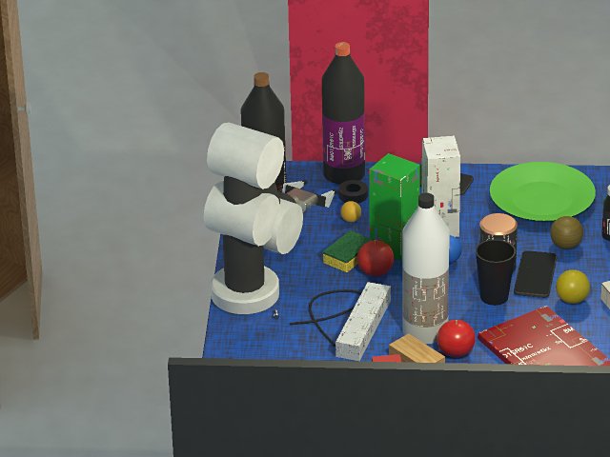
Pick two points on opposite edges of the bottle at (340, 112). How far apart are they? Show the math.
Real size ≈ 8.6 cm
Edges: (322, 113), (364, 112)
Size in pixels = √((364 − 322)² + (113 − 112)²) = 42 px
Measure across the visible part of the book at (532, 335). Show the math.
Real size ≈ 20.0 cm
Edges: (477, 334), (582, 336)
Size in pixels = √((582 − 477)² + (336 − 334)²) = 105 px
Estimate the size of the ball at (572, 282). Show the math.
Real size ≈ 6.5 cm
Edges: (572, 269), (572, 303)
Size in pixels = 303 − 269 = 34 px
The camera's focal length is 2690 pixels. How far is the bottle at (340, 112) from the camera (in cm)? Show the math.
Depth = focal length × real size ÷ size in pixels = 2690 × 8.6 ÷ 42 = 550.8 cm
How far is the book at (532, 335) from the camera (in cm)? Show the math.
Depth = focal length × real size ÷ size in pixels = 2690 × 20.0 ÷ 105 = 512.4 cm
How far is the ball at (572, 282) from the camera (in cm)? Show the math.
Depth = focal length × real size ÷ size in pixels = 2690 × 6.5 ÷ 34 = 514.3 cm
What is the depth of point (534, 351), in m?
5.122
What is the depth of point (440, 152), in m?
5.364
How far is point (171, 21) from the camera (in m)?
7.659
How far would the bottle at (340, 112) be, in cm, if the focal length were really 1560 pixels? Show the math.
Depth = focal length × real size ÷ size in pixels = 1560 × 8.6 ÷ 42 = 319.4 cm
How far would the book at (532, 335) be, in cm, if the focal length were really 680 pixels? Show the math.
Depth = focal length × real size ÷ size in pixels = 680 × 20.0 ÷ 105 = 129.5 cm
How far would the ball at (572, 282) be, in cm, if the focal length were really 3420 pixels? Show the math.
Depth = focal length × real size ÷ size in pixels = 3420 × 6.5 ÷ 34 = 653.8 cm
